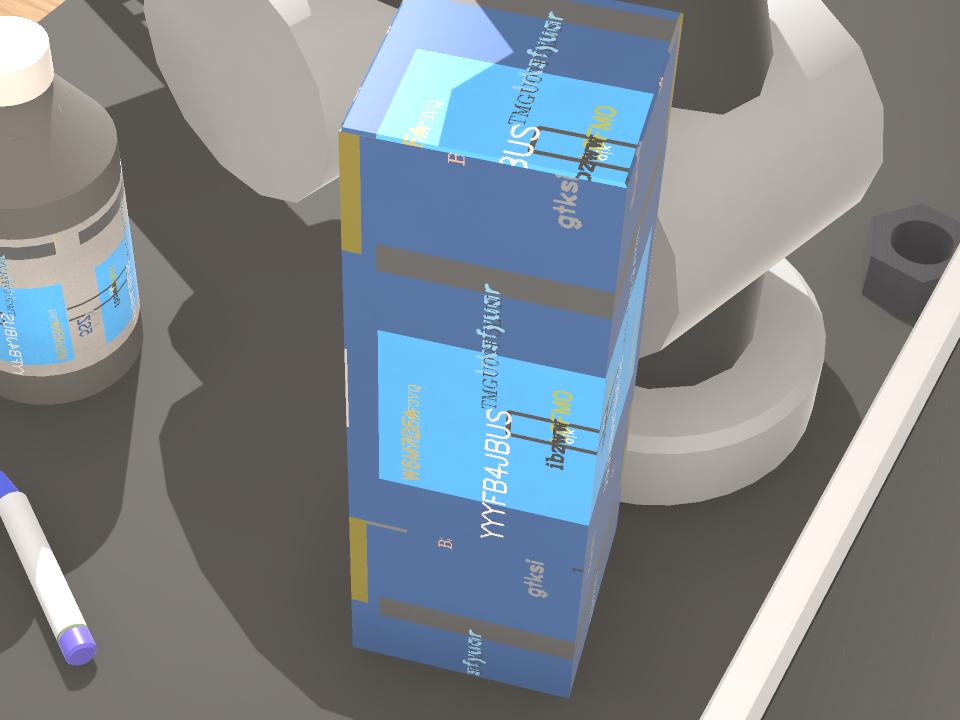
<question>Which is closer to where the photo was taken from, the pen seen at (45, 575) or the box seen at (496, 321)?</question>
<answer>the box</answer>
<question>Which is closer to where the photo was taken from, the spot at pixel (435, 332) or the spot at pixel (339, 536)?</question>
<answer>the spot at pixel (435, 332)</answer>
<question>How far back from the lens is the spot at pixel (12, 315)?</question>
<answer>66.5 centimetres</answer>
